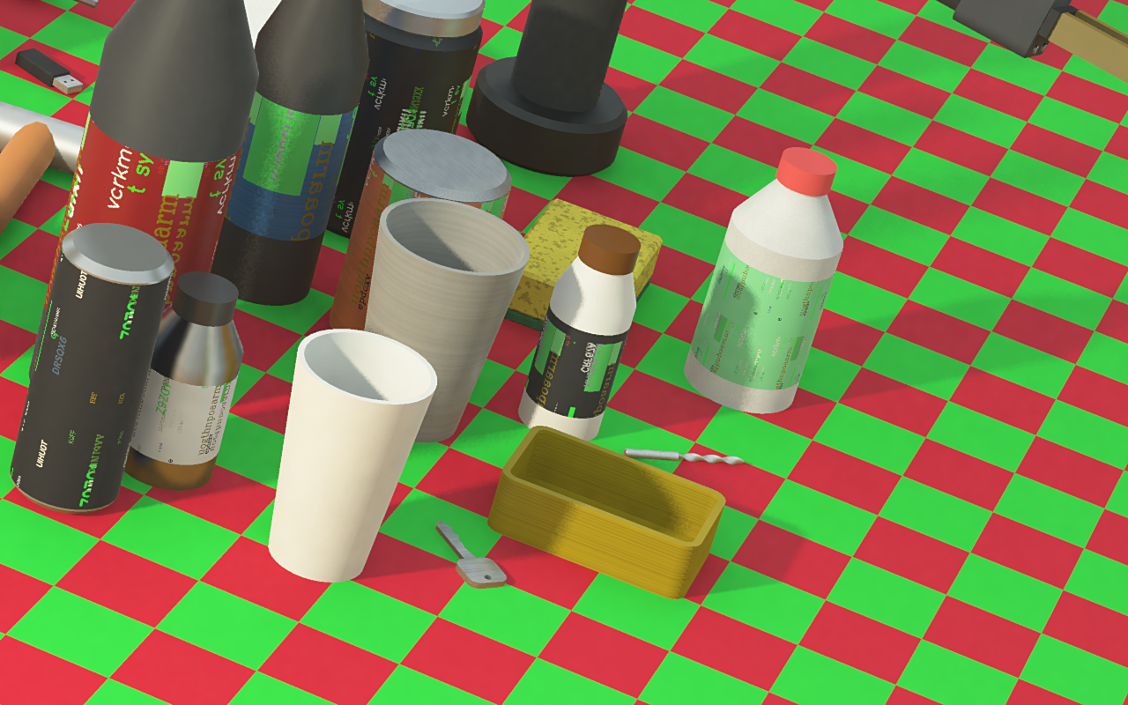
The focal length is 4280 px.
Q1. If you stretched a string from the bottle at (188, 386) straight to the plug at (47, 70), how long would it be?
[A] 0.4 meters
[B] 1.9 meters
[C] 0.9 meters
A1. A

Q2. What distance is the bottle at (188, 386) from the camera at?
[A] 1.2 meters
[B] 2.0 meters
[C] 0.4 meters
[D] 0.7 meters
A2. B

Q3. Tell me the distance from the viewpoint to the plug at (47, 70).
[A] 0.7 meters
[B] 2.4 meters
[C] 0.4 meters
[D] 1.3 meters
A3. B

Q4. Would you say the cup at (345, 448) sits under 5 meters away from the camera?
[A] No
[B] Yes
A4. B

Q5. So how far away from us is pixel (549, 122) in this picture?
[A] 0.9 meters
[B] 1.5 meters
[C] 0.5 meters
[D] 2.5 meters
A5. D

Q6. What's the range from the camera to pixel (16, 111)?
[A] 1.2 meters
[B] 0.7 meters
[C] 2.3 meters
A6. C

